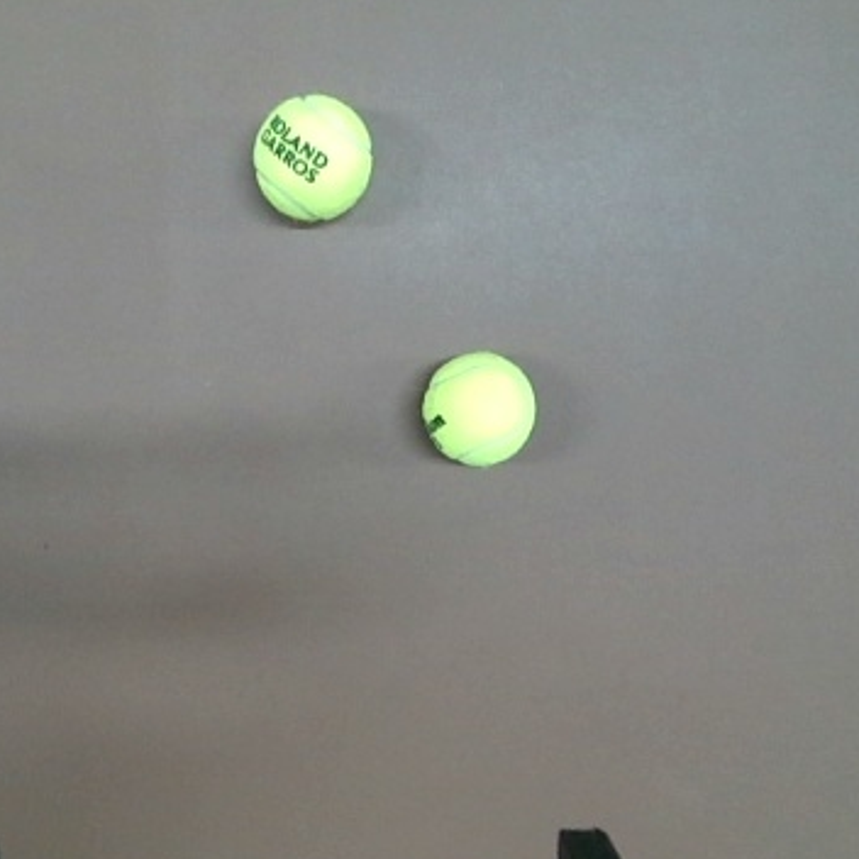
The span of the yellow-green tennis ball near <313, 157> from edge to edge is 2.6 inches.
